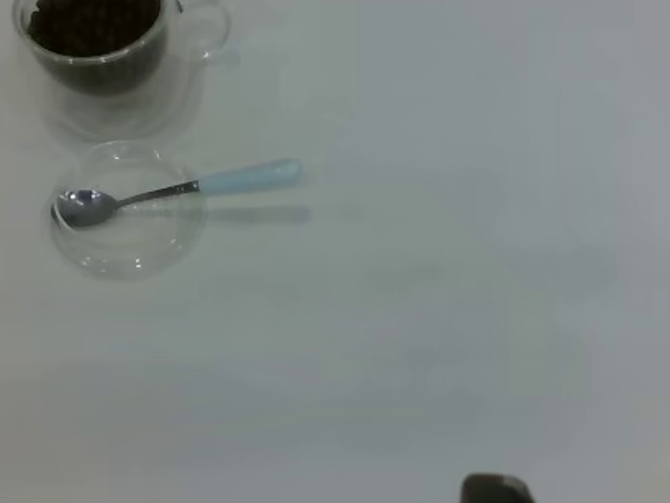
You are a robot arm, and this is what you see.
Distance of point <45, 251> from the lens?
Approximately 55.6 cm
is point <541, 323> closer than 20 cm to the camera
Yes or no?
No
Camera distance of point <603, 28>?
Approximately 64.5 cm
